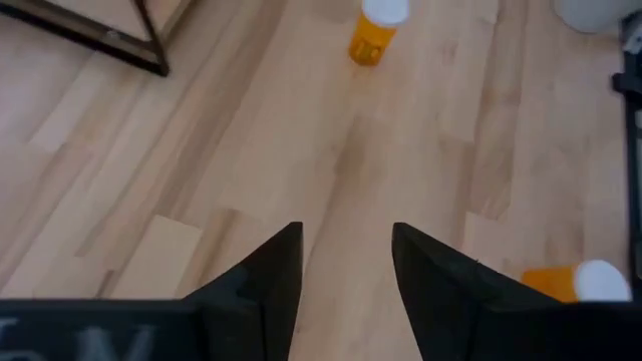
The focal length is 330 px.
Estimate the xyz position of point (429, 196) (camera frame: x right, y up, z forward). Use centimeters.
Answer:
(10.8, -1.2, 32.8)

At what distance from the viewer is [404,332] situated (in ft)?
0.928

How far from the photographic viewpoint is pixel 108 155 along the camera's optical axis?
0.909 ft

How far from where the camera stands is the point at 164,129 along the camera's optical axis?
29.3 centimetres

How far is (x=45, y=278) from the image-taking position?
241 mm

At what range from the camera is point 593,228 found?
35.7 cm

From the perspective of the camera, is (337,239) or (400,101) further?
(400,101)

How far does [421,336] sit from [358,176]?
23.8 cm

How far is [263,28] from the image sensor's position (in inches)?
13.72

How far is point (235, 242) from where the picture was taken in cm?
27.7

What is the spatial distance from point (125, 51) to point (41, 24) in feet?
0.283

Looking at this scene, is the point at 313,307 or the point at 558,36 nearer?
the point at 313,307

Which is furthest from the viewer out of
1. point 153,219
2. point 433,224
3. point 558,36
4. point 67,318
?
point 558,36

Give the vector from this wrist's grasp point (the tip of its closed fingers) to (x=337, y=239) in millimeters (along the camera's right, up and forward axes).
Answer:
(3, -31, 186)

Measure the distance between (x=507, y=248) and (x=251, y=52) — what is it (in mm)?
331

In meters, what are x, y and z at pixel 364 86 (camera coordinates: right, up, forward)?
(0.045, 0.105, 0.352)

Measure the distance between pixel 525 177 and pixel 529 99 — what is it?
0.107 metres

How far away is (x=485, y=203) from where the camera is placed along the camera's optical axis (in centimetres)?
33.8

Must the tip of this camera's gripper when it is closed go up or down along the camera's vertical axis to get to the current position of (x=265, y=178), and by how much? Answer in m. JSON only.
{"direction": "up", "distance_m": 0.024}

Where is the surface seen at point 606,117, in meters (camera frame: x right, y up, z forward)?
(0.363, 0.085, 0.412)

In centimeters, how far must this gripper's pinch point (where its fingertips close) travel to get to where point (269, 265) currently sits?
4.3

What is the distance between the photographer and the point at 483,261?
318mm

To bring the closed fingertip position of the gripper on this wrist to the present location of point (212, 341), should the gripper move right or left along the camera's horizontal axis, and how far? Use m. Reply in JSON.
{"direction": "left", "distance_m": 0.023}

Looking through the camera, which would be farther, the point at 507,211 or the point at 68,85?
the point at 507,211

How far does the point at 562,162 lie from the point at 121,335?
0.457 m

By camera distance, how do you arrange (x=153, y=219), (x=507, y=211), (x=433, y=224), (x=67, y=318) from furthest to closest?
(x=507, y=211) > (x=433, y=224) > (x=153, y=219) > (x=67, y=318)

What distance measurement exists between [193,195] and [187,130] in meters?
0.062
